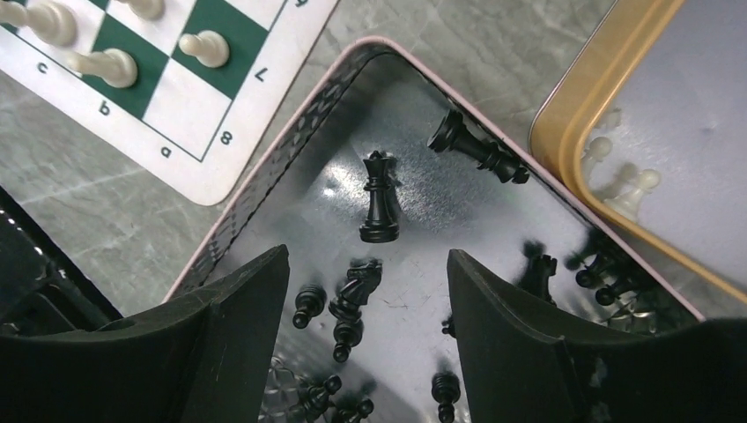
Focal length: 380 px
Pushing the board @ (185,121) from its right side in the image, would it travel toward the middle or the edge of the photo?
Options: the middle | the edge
the edge
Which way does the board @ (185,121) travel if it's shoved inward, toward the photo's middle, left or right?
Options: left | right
right
